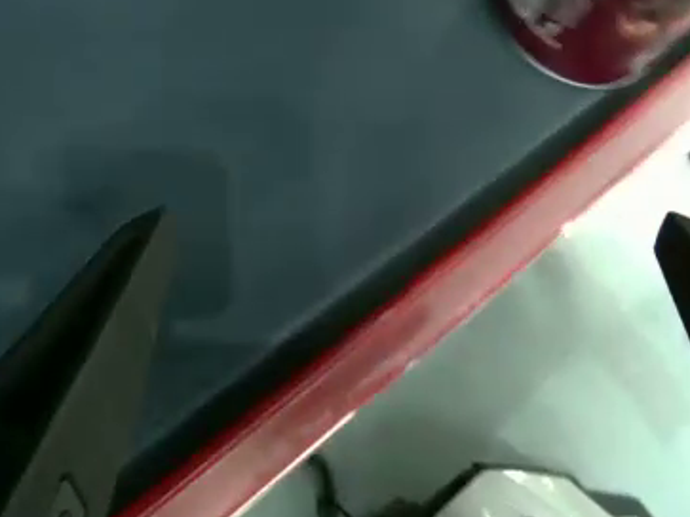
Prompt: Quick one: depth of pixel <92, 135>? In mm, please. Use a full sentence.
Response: Seen from the camera, pixel <92, 135> lies at a depth of 176 mm.

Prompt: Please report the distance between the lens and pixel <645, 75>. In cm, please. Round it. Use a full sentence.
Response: Measured from the camera, pixel <645, 75> is 22 cm away.

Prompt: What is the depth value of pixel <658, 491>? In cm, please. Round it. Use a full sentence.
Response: Looking through the camera, pixel <658, 491> is about 109 cm away.

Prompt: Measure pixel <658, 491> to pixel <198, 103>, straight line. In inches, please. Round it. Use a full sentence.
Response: Pixel <658, 491> and pixel <198, 103> sit about 46 in from each other.

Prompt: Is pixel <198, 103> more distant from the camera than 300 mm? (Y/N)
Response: N

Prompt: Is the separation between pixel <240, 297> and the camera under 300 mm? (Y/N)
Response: Y

